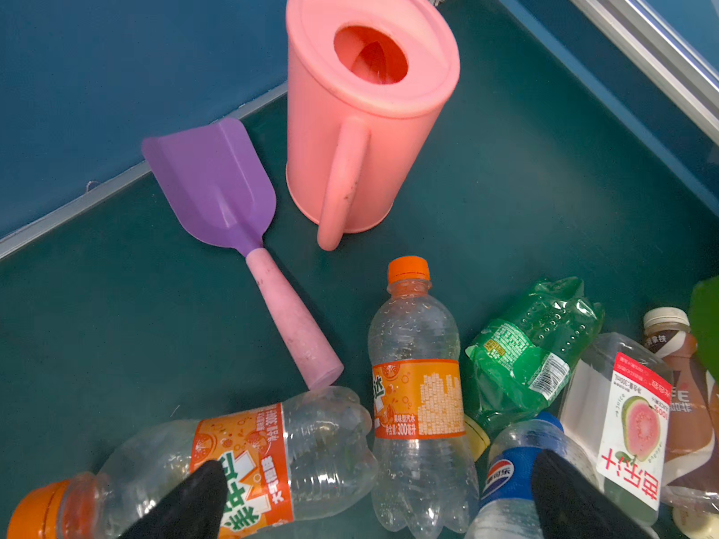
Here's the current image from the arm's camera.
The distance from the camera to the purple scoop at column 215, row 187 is 23.8 centimetres.
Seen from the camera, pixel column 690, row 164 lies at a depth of 39.0 centimetres.
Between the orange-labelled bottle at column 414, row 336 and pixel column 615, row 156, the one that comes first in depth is the orange-labelled bottle at column 414, row 336.
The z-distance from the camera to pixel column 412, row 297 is 20.1 centimetres.
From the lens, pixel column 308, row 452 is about 14.3 centimetres away.
